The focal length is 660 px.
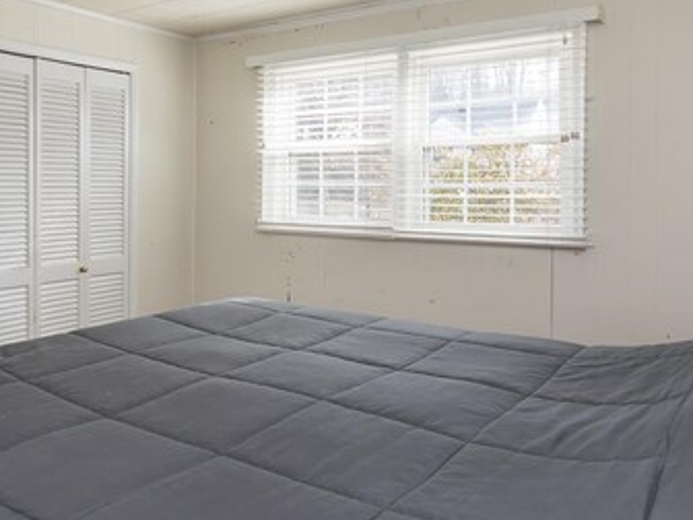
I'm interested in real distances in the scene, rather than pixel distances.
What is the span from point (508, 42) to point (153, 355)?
244cm

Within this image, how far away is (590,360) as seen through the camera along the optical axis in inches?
78.6

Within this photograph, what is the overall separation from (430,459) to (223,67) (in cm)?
369

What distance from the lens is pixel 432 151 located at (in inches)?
145

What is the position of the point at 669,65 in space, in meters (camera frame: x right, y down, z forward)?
(1.46, -0.90, 3.06)

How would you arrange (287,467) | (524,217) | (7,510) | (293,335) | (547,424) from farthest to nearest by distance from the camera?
(524,217), (293,335), (547,424), (287,467), (7,510)

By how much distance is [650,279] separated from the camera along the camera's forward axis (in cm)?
318

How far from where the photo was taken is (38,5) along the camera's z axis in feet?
11.6

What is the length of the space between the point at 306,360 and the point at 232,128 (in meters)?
2.80

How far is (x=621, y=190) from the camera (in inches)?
126

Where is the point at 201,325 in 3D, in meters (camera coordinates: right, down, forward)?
(-0.53, 0.23, 2.40)

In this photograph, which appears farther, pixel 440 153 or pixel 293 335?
pixel 440 153

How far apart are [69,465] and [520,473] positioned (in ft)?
2.67

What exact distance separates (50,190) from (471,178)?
2398 mm

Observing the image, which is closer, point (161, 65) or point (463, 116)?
point (463, 116)

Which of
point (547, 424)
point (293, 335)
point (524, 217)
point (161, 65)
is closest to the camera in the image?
point (547, 424)

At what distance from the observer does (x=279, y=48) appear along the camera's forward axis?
4.15 m

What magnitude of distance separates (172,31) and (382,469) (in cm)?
386

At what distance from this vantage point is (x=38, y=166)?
362 centimetres

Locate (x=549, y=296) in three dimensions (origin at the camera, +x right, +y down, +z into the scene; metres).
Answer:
(1.00, 0.17, 3.40)

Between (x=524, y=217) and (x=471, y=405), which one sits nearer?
(x=471, y=405)

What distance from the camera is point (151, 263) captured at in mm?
4397

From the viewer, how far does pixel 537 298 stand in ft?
11.3
